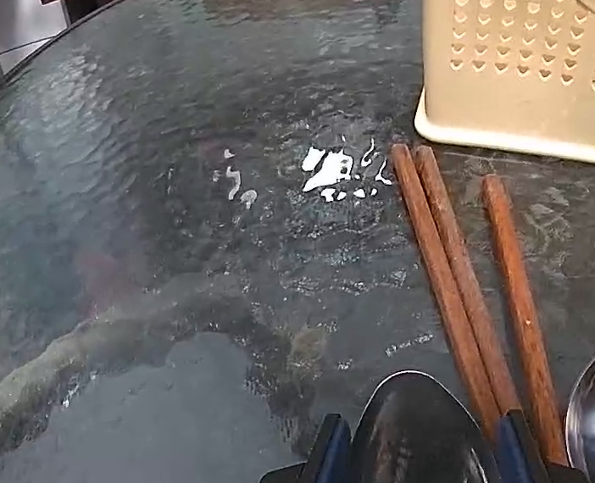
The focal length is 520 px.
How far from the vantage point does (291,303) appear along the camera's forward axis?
16.8 centimetres

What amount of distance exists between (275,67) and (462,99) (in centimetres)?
13.0

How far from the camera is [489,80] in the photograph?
189mm

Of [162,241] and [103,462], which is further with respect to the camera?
[162,241]

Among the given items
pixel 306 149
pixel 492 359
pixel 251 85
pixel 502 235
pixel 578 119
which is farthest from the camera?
pixel 251 85

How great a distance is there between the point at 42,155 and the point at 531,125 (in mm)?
250

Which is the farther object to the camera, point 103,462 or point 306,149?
point 306,149

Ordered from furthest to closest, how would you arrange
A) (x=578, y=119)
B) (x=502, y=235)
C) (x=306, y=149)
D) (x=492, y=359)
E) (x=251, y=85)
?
(x=251, y=85) > (x=306, y=149) > (x=578, y=119) > (x=502, y=235) > (x=492, y=359)

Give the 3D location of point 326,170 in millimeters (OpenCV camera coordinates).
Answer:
(12, -29, 214)

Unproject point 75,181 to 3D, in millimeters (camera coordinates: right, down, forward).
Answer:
(-111, -31, 240)

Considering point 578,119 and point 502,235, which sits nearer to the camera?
point 502,235

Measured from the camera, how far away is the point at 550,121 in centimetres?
19.2

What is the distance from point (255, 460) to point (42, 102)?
293 mm

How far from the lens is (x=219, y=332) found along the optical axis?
0.164 metres

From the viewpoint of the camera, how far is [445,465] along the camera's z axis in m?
0.095

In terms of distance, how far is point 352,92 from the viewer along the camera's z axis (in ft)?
0.846

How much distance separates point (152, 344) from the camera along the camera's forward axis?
0.165m

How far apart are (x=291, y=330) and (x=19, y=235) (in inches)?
5.76

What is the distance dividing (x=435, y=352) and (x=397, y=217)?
0.059 m

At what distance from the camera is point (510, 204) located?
185mm

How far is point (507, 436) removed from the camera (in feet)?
0.314

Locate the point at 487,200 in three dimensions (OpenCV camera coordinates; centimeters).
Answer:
(6.9, -1.6, 18.2)

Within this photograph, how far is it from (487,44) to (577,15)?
0.119ft
